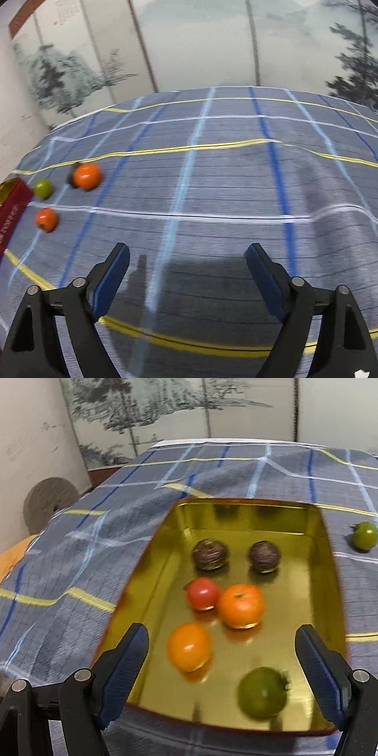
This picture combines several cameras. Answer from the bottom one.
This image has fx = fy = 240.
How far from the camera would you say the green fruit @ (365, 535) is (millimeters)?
approximately 250 millimeters
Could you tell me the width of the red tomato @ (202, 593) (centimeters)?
approximately 3.0 centimeters
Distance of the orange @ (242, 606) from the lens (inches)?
approximately 7.6 inches
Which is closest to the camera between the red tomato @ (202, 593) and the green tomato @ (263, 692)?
the green tomato
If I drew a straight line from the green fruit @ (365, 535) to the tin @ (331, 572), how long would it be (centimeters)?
approximately 9.7 centimeters
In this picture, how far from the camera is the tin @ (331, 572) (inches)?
approximately 7.9 inches
